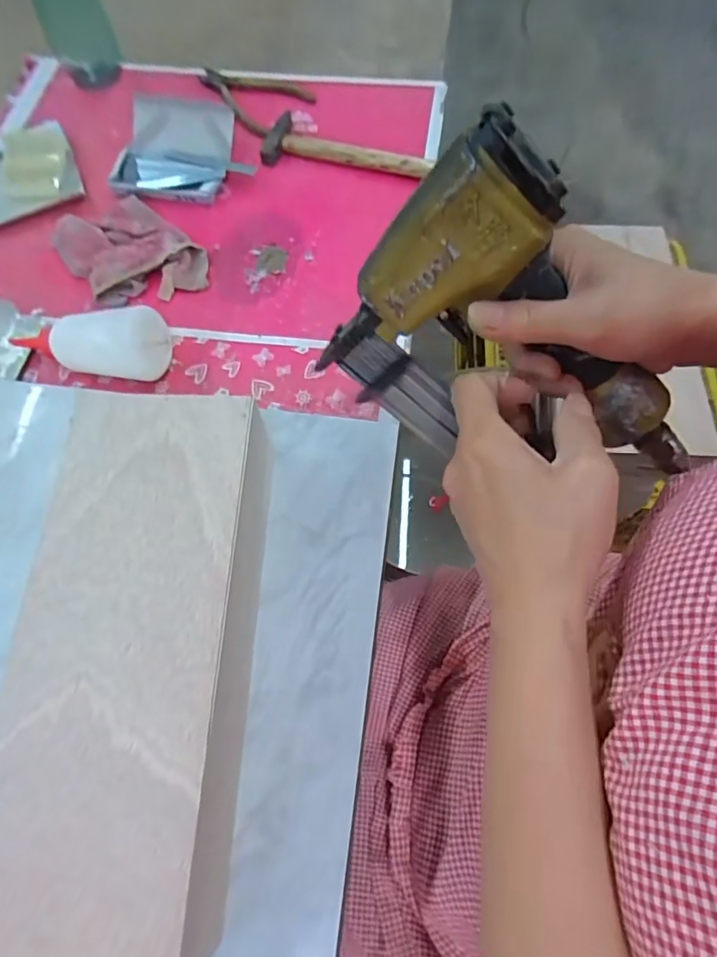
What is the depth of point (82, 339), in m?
0.444
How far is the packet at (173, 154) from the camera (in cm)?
58.7
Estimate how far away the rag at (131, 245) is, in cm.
53.9
